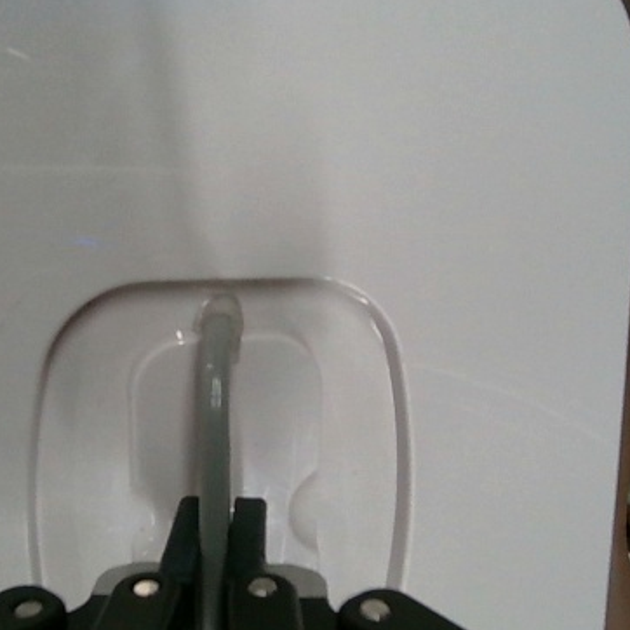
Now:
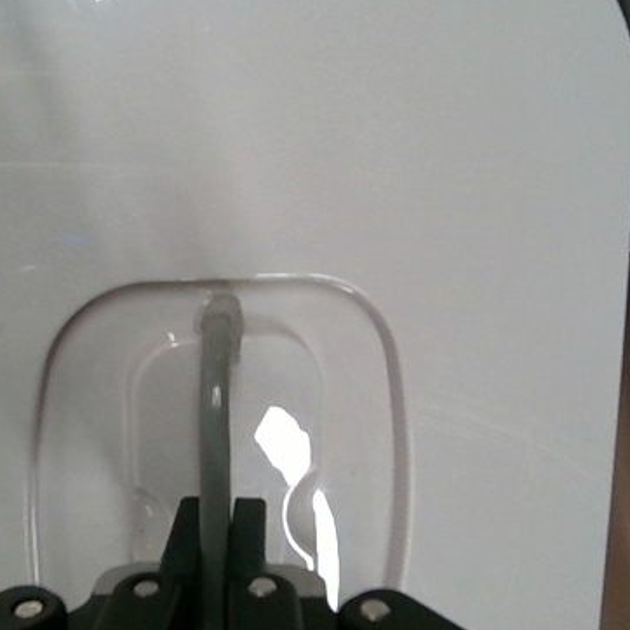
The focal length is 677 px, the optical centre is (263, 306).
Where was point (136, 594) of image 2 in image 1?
on the gripper
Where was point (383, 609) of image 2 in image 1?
on the gripper
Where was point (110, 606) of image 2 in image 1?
on the gripper
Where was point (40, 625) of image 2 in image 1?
on the gripper
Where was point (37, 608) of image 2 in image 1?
on the gripper
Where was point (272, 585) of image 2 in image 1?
on the gripper
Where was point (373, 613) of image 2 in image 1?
on the gripper
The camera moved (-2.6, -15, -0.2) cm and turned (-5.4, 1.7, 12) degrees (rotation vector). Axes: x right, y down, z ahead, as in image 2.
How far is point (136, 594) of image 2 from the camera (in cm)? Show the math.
Match in image 1: it moves with the camera, so can't triangulate
Estimated depth ≈ 11.7 cm
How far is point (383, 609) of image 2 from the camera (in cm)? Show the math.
Match in image 1: it moves with the camera, so can't triangulate
Estimated depth ≈ 10.9 cm
